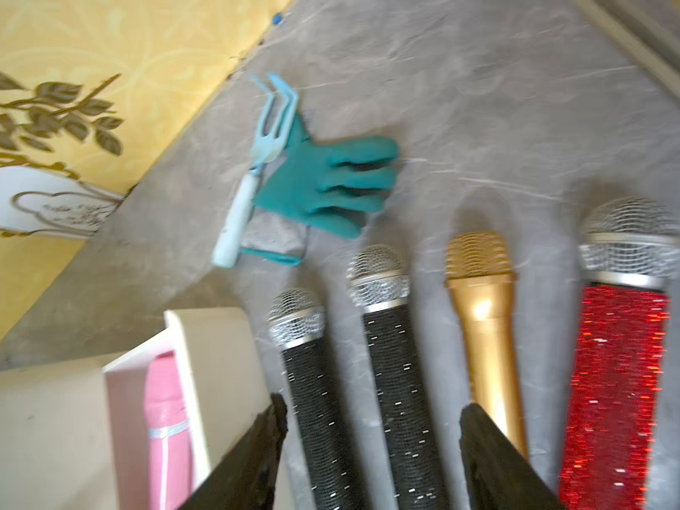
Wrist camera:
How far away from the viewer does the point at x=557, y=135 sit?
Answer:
20.2 centimeters
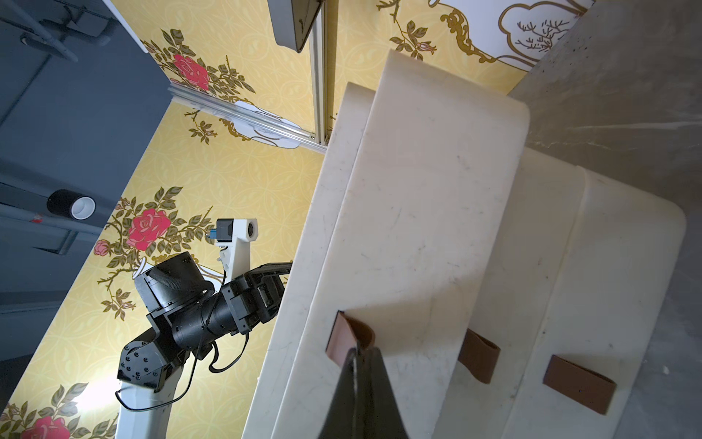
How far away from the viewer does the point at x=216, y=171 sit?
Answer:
80.4 centimeters
